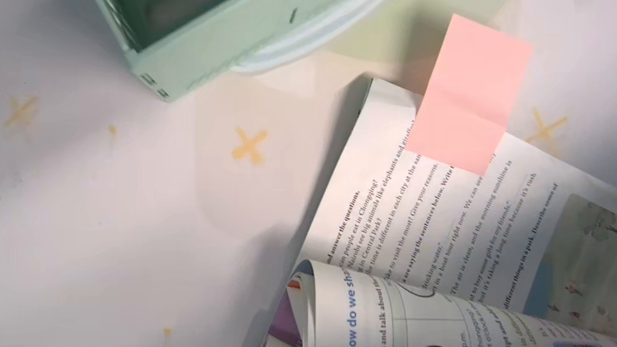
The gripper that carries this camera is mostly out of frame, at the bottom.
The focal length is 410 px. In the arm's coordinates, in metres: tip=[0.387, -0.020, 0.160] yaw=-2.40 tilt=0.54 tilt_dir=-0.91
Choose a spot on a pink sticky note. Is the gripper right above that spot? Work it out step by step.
Pink sticky note: at (480, 66)
Where the gripper would land: (254, 222)
Gap right in the image ≈ 0.143 m
Gap up in the image ≈ 0.089 m
Image right, in the arm's axes = (cos(yaw), sin(yaw)) = (cos(-2.40), sin(-2.40)) = (-0.737, -0.675)
Image up, in the arm's axes = (-sin(yaw), cos(yaw)) = (0.675, -0.737)
Move = gap right × image right + gap up × image up = 0.143 × (-0.737, -0.675) + 0.089 × (0.675, -0.737) = (-0.045, -0.162) m
Goal = tip + move = (0.387, -0.020) + (-0.045, -0.162) = (0.342, -0.182) m
Distance to move = √((-0.045)² + (-0.162)²) = 0.168 m
Lined up (within 0.02 m)? 0.168 ≥ 0.02, so no
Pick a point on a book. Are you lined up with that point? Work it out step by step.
Book: at (436, 251)
Where the gripper would land: (254, 222)
Gap right in the image ≈ 0.112 m
Gap up in the image ≈ -0.017 m
Image right, in the arm's axes = (cos(yaw), sin(yaw)) = (cos(-2.40), sin(-2.40)) = (-0.737, -0.675)
Image up, in the arm's axes = (-sin(yaw), cos(yaw)) = (0.675, -0.737)
Move = gap right × image right + gap up × image up = 0.112 × (-0.737, -0.675) + (-0.017) × (0.675, -0.737) = (-0.094, -0.063) m
Goal = tip + move = (0.387, -0.020) + (-0.094, -0.063) = (0.293, -0.083) m
Distance to move = √((-0.094)² + (-0.063)²) = 0.113 m
Lined up (within 0.02 m)? 0.113 ≥ 0.02, so no
